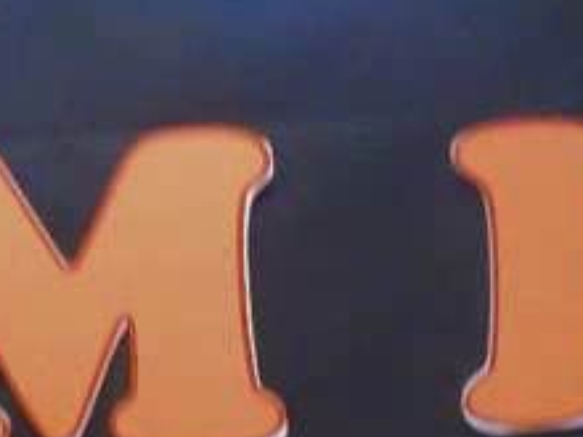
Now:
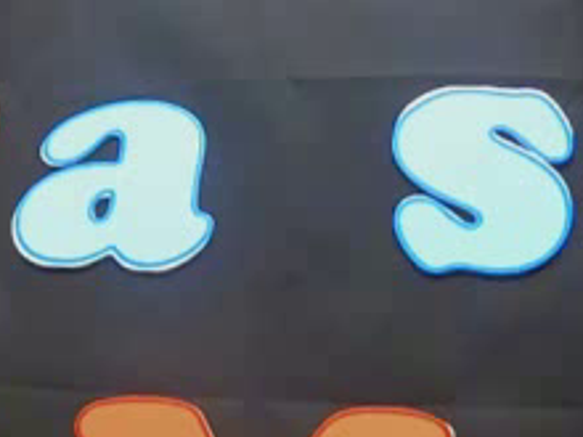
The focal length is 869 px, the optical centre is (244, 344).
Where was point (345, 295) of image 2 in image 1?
[141, 21]
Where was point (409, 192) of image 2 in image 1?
out of view
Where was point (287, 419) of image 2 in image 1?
[91, 153]
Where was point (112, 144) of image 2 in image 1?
out of view
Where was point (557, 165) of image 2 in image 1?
out of view
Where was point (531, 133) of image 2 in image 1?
out of view
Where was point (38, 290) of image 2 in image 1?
out of view
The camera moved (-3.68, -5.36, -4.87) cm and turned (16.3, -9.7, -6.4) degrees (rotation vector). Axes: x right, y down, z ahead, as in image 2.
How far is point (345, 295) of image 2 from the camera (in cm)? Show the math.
Match in image 1: (141, 21)
Lens distortion: too large to triangulate
Estimated depth ≈ 82.1 cm
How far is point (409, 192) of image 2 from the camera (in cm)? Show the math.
Match in image 1: out of view, so can't triangulate
Estimated depth ≈ 83.8 cm
